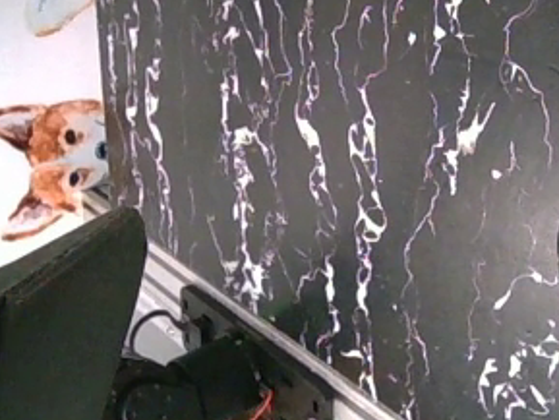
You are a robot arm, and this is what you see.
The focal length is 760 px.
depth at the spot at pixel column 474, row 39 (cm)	38.4
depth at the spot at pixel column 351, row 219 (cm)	50.8
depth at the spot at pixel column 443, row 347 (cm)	46.8
